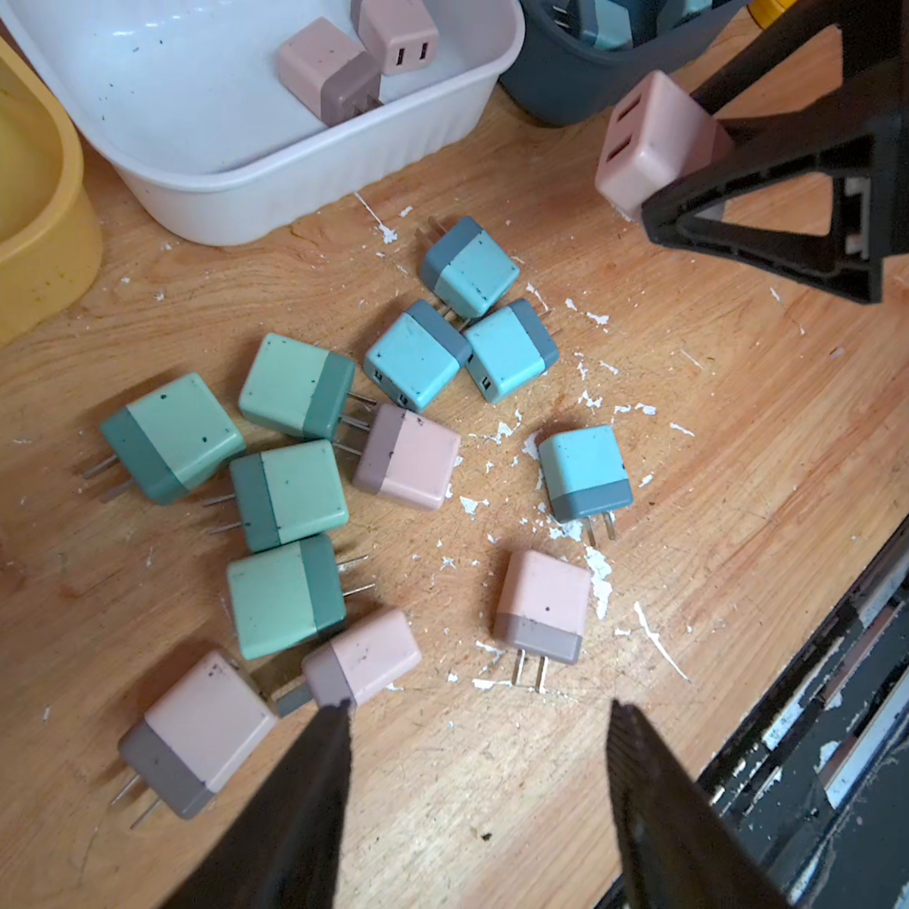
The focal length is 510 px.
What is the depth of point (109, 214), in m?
0.268
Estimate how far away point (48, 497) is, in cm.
22.9
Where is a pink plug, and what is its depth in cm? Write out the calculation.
Pixel: (363, 658)
Edge pixels: (343, 635), (380, 690)
Span in pixels = sqrt((380 - 343)**2 + (690 - 635)**2) = 66 px
Physical span ~ 2.7 cm
Depth = focal length * physical span / span in pixels = 510 * 2.7 / 66 = 20.9 cm
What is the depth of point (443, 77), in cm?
34.7
